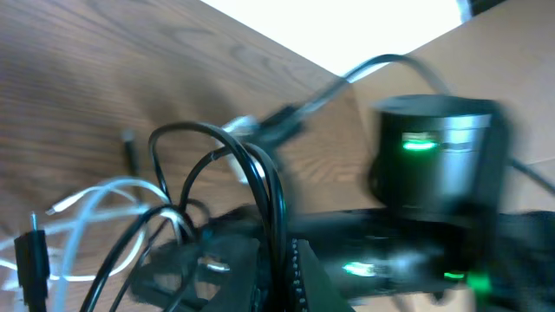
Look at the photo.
**Question:** Say the depth of the surface at (166,141). No need to be exact.
**Answer:** 38 centimetres

**Question:** Depth estimate for the surface at (202,148), please. No need to be exact.
**Answer:** 42 centimetres

**Question:** Please determine whether the surface at (310,230) is closer to the camera than the surface at (395,147).
**Answer:** No

**Question:** Is the camera more than 20 centimetres away from the surface at (87,13)?
**Answer:** Yes

**Question:** Can you tell me which is farther away, the surface at (167,28) or the surface at (464,131)?
**Answer:** The surface at (167,28)

